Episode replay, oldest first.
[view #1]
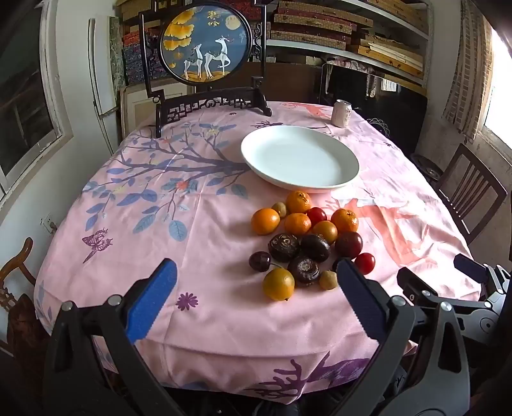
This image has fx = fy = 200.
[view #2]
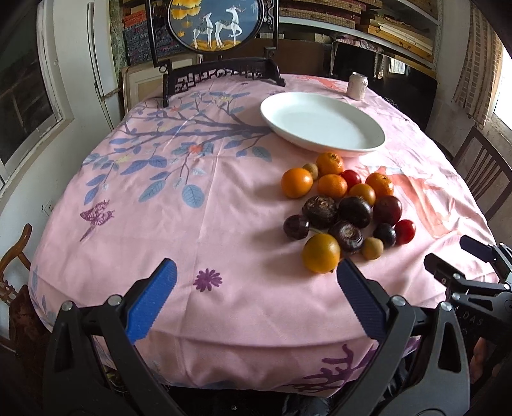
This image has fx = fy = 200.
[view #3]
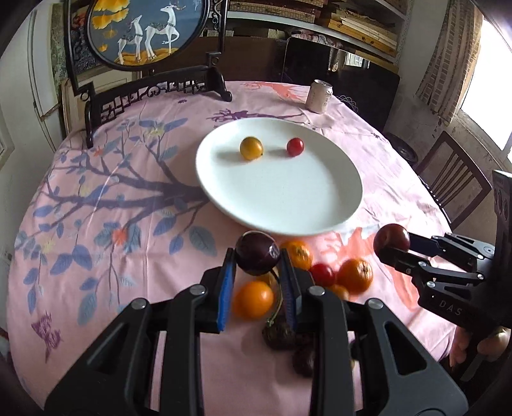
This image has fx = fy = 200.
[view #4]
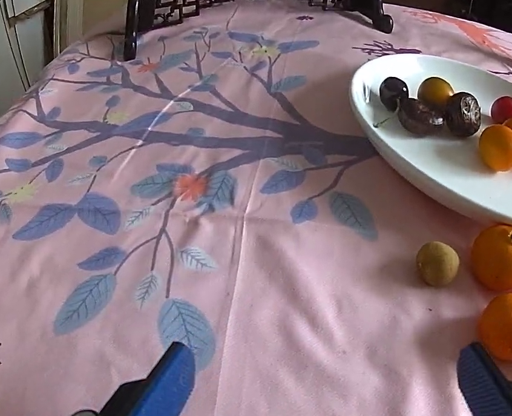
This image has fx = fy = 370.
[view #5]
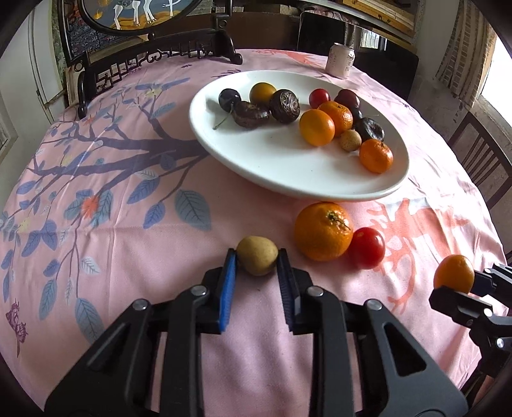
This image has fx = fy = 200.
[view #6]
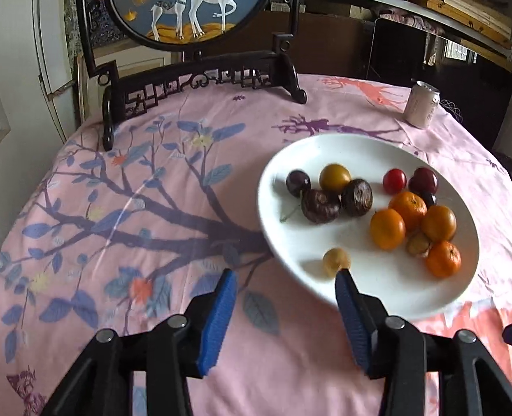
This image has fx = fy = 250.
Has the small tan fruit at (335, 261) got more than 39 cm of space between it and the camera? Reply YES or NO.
NO
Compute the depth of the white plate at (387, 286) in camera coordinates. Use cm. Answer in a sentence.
Seen from the camera, the white plate at (387, 286) lies at a depth of 20.2 cm.
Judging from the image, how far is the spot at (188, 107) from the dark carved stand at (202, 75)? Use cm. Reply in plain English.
Straight-line distance, the spot at (188, 107) to the dark carved stand at (202, 75): 6.9 cm.
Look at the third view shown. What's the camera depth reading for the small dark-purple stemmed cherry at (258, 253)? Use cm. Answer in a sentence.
The small dark-purple stemmed cherry at (258, 253) has a depth from the camera of 10.7 cm.
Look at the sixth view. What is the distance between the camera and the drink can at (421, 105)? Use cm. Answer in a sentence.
The depth at the drink can at (421, 105) is 39.0 cm.
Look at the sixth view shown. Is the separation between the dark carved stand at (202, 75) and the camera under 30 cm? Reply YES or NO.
NO
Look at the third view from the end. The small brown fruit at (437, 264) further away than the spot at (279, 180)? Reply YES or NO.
NO
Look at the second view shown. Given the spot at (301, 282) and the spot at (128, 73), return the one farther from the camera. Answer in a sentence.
Between the spot at (301, 282) and the spot at (128, 73), the object deeper in the scene is the spot at (128, 73).
